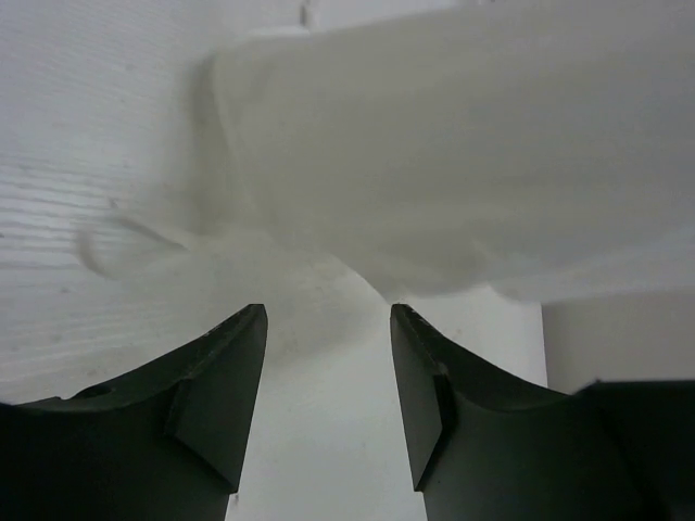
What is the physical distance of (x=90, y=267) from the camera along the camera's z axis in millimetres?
179

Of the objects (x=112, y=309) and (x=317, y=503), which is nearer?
(x=112, y=309)

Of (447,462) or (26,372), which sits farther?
(26,372)

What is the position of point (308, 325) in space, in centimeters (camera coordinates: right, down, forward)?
(-2.0, 3.8, 27.4)

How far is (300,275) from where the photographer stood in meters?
0.272

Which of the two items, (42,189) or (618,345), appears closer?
(42,189)

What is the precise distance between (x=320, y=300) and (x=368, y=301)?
0.052 metres

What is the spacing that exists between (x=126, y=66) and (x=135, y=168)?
0.049m

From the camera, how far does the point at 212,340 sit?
0.353 ft

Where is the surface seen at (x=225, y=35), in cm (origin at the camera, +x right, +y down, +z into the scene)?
(-6.6, -13.3, 24.1)

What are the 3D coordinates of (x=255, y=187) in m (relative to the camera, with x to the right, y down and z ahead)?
(-0.048, -0.046, 0.244)

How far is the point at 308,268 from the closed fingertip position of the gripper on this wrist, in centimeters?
13.0

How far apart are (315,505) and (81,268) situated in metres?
0.199

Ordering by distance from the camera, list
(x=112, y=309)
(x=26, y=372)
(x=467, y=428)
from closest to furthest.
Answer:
(x=467, y=428)
(x=26, y=372)
(x=112, y=309)

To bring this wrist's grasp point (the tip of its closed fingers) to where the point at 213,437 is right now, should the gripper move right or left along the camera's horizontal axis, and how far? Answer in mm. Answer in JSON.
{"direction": "left", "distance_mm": 24}

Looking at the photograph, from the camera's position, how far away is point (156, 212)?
20.3 centimetres

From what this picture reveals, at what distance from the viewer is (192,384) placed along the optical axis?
8.3 centimetres

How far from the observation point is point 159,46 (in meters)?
0.210

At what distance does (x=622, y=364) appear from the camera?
61.6cm

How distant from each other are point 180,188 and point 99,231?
0.151 feet

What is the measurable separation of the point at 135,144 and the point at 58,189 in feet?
0.134

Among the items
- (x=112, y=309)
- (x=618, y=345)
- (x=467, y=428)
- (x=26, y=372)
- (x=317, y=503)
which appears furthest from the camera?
(x=618, y=345)

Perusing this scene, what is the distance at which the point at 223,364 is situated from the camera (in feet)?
0.341

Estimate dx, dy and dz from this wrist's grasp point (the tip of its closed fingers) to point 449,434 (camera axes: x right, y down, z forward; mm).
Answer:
(24, 14, -74)

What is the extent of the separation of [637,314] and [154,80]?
675mm

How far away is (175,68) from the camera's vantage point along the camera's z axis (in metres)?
0.215

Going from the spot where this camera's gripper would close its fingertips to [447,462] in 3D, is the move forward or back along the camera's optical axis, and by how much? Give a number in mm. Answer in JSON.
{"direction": "back", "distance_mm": 73}
